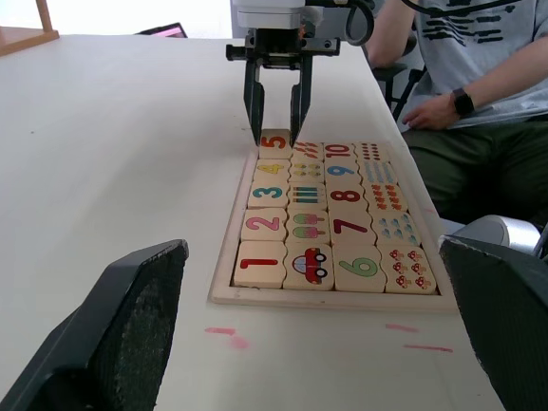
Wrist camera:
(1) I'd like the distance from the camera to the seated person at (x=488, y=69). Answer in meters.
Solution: About 0.947 meters.
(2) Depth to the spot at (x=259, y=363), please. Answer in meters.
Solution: I'd say 0.169 meters.
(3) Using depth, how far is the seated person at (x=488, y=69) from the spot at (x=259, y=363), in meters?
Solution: It comes to 1.043 meters.
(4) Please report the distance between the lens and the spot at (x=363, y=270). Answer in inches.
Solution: It's 8.4 inches away.
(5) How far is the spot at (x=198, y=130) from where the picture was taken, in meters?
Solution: Looks like 0.378 meters.
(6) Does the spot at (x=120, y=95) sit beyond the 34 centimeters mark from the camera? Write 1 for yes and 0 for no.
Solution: 1
